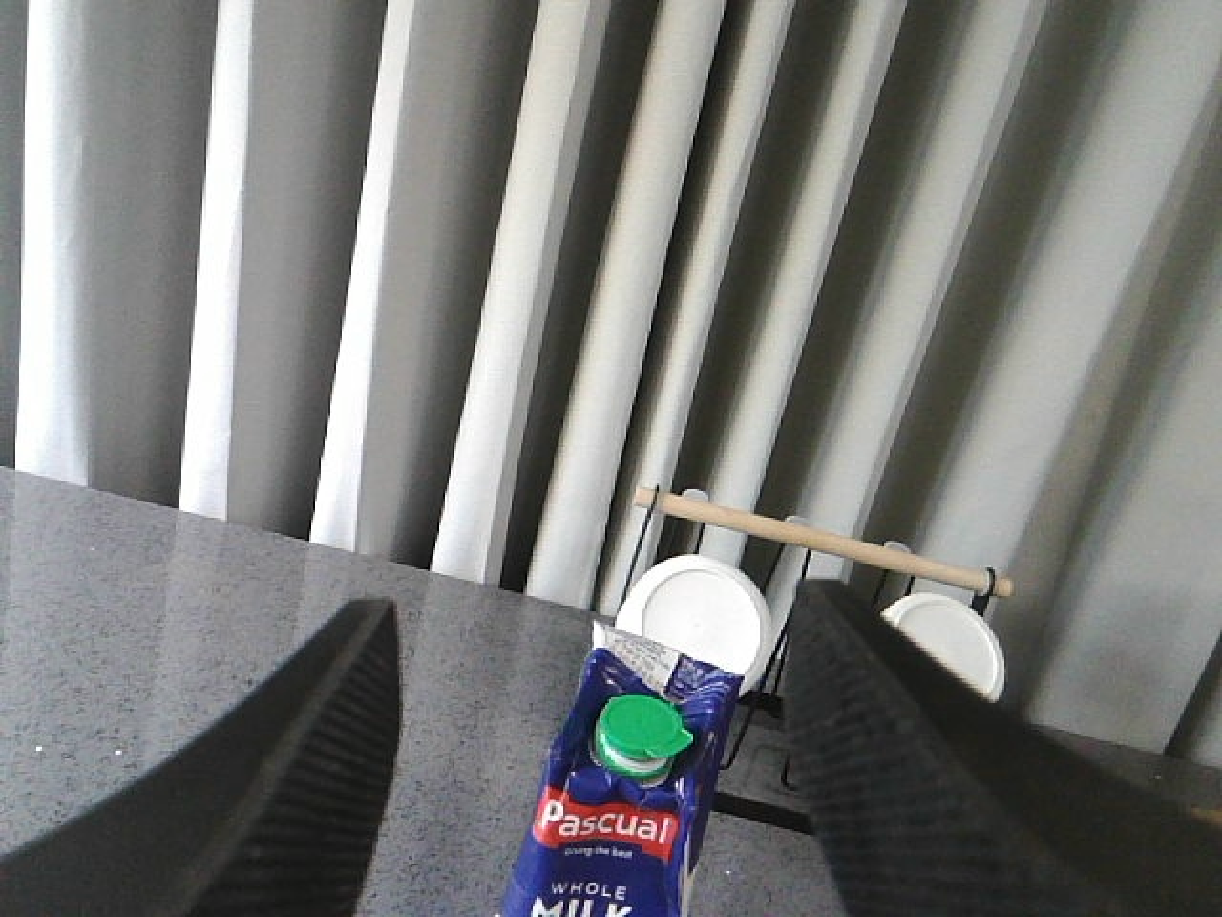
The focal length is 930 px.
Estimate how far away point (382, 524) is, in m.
0.81
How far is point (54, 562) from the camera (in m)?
0.70
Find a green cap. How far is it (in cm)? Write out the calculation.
Pixel: (638, 734)
Edges: (596, 737), (692, 737)
Size in the image = 692 - 596 = 96 px
Real size ≈ 3.5 cm
Depth = focal length * real size / size in the image = 930 * 3.5 / 96 = 33.9 cm
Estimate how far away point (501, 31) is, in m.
0.71
